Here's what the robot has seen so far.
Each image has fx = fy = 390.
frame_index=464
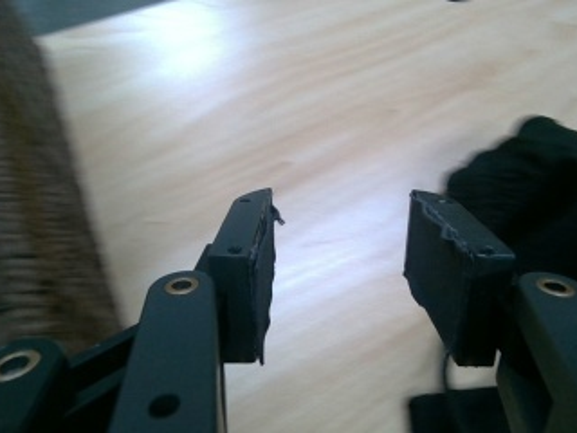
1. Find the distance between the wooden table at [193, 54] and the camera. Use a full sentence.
In camera coordinates, the wooden table at [193, 54] has a depth of 31.3 cm.
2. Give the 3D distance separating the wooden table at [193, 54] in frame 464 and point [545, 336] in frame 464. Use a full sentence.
The Euclidean distance from the wooden table at [193, 54] in frame 464 to point [545, 336] in frame 464 measures 31.5 cm.
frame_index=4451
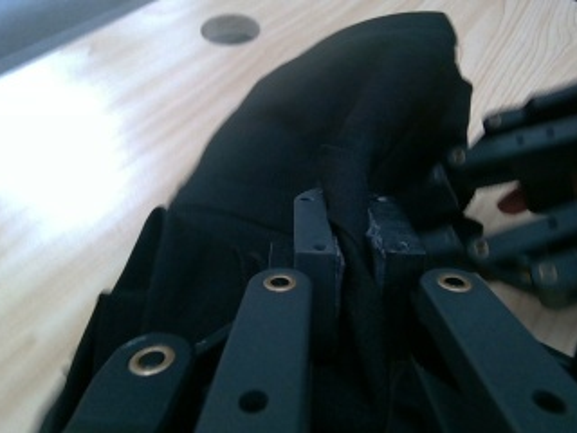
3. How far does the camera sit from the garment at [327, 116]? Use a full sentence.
The camera's distance to the garment at [327, 116] comes out to 17.4 cm.
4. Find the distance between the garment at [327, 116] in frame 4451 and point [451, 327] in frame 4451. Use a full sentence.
The garment at [327, 116] in frame 4451 and point [451, 327] in frame 4451 sit about 12.7 cm from each other.
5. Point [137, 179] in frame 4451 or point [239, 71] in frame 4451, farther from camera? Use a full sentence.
When point [137, 179] in frame 4451 and point [239, 71] in frame 4451 are compared by camera distance, the farther is point [239, 71] in frame 4451.
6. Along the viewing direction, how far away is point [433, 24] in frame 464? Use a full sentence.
Point [433, 24] in frame 464 lies at roughly 35.2 cm from the camera.
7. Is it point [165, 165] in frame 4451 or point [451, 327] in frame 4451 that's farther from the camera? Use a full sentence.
Measured from the camera, the farther of point [165, 165] in frame 4451 and point [451, 327] in frame 4451 is point [165, 165] in frame 4451.
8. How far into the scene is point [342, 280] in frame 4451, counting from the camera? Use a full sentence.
The camera's distance to point [342, 280] in frame 4451 comes out to 8.9 cm.
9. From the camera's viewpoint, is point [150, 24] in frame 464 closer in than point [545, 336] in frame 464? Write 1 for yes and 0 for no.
0
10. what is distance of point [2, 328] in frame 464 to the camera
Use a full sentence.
Point [2, 328] in frame 464 sits 21.7 cm from the camera.
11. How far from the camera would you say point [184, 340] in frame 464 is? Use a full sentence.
Along the camera's viewing axis, point [184, 340] in frame 464 is 6.1 cm out.
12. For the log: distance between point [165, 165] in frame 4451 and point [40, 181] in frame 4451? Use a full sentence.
Measured point to point, point [165, 165] in frame 4451 and point [40, 181] in frame 4451 are 7.1 cm apart.
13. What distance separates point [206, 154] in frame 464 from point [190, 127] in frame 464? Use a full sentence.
The vector from point [206, 154] in frame 464 to point [190, 127] in frame 464 has a length of 2.6 cm.
